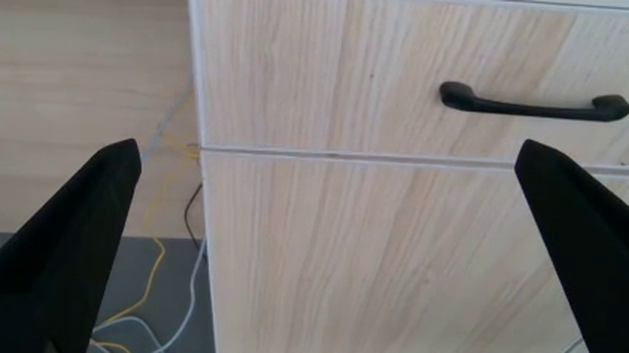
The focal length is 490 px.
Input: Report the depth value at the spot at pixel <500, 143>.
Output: 38.0 cm
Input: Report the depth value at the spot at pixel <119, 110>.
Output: 89.6 cm
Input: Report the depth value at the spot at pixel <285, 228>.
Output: 44.7 cm
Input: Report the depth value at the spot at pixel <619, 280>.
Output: 9.2 cm
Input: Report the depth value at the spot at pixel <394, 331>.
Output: 58.6 cm
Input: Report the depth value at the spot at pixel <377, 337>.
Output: 59.3 cm
